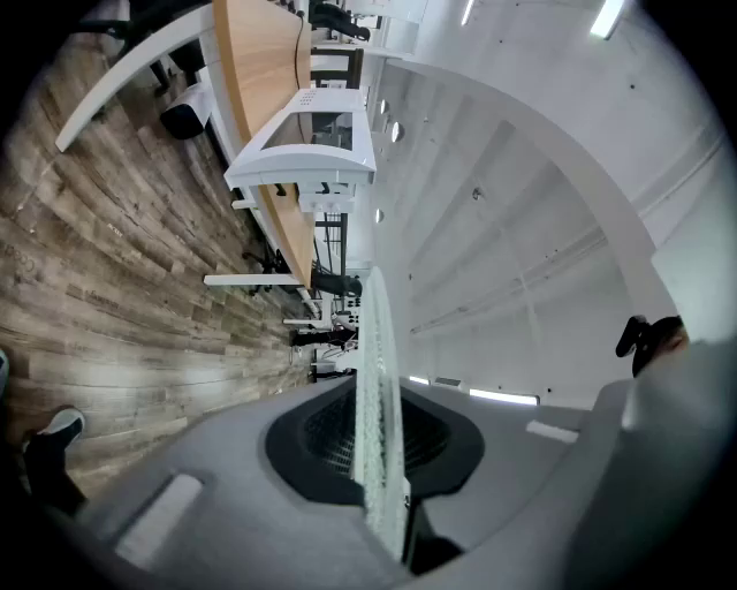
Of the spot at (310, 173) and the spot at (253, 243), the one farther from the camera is the spot at (253, 243).
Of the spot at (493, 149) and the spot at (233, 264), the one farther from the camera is the spot at (493, 149).
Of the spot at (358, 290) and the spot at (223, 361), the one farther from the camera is the spot at (358, 290).
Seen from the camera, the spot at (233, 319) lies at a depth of 1.2 m.
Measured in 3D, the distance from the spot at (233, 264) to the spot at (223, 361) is 0.8 m.
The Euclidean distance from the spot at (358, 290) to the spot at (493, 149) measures 3.5 m.
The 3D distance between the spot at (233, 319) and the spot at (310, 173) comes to 1.5 m.
